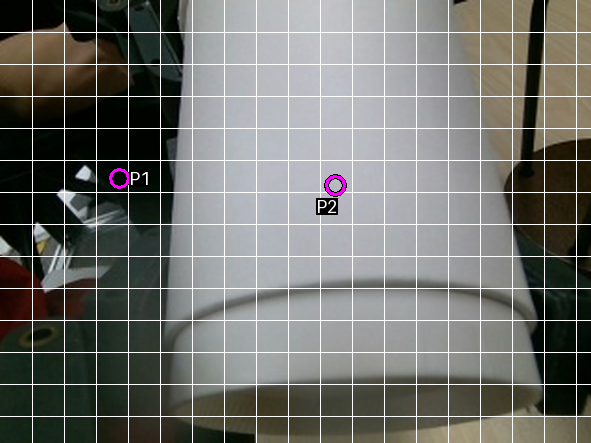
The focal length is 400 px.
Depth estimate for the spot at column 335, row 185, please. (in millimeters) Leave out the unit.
58
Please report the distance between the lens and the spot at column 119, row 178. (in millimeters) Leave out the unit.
456
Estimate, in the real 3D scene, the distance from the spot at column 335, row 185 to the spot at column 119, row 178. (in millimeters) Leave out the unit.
451
